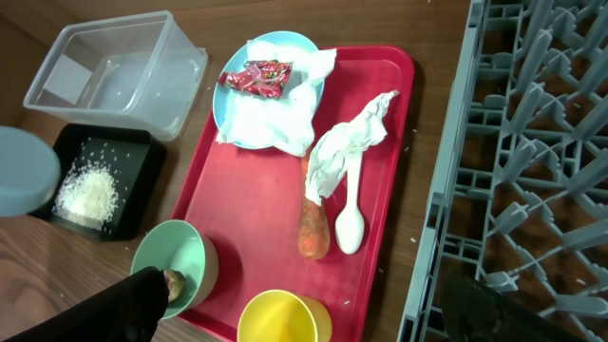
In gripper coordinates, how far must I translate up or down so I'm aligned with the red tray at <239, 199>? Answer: Down 5.7 in
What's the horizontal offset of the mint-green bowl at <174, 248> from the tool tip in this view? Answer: Left 7.1 in
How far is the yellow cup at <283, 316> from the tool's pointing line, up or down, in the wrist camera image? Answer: Down 7.7 in
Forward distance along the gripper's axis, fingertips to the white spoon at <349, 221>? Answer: 8.9 in
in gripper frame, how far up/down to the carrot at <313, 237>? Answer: Down 5.3 in
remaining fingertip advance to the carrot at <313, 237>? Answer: 8.0 in
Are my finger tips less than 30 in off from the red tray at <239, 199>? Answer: Yes
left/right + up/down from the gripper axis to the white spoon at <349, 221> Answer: Right 2.1 in, down 5.1 in
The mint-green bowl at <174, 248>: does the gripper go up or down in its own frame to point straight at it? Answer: Down
